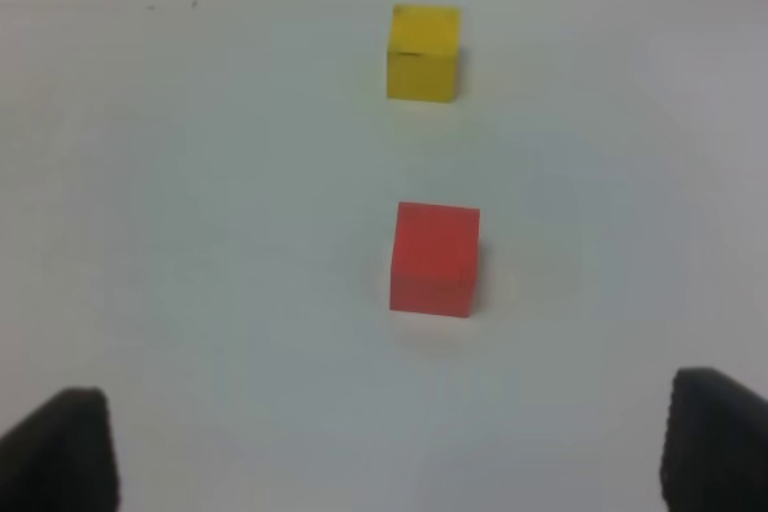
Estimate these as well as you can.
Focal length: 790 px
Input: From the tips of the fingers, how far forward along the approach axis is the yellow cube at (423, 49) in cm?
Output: 35.3
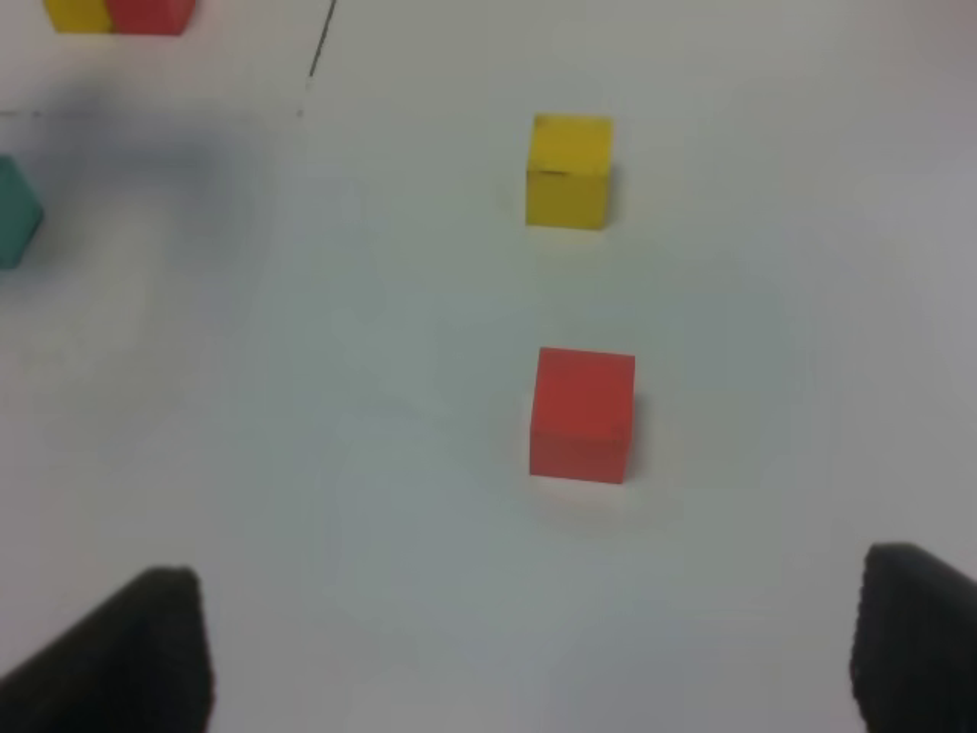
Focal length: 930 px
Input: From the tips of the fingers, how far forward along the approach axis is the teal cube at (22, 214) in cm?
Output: 37.9
